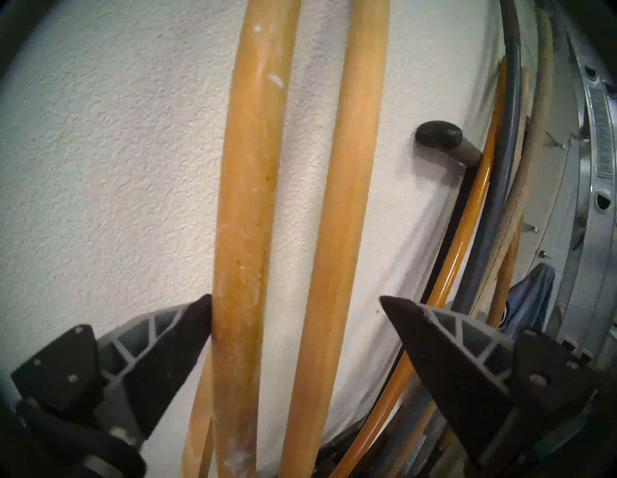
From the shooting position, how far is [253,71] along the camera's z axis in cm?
7.7

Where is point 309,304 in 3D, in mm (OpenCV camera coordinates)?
(2, 46, 159)

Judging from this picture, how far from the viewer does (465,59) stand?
12.22 inches

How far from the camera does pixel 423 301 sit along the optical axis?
47.6 cm

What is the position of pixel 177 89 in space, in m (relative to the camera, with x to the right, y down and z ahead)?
(-0.083, -0.096, 0.136)

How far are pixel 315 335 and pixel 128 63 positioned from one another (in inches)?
8.24

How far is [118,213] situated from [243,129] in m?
0.12

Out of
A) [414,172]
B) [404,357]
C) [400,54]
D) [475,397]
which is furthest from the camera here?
[414,172]

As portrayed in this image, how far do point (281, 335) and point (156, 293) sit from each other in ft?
0.54

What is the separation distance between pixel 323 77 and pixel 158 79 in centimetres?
13.2

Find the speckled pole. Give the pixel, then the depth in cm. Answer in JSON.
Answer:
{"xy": [244, 234], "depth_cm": 8.4}

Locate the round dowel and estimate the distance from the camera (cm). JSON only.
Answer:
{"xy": [333, 234], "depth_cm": 15.1}

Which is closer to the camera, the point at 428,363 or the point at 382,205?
the point at 428,363

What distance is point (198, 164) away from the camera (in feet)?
0.53

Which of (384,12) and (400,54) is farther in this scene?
(400,54)

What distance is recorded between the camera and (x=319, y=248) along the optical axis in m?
0.15

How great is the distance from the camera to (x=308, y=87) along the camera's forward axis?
7.43 inches

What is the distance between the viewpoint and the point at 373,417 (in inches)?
11.57

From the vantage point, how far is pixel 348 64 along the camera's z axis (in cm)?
14.7
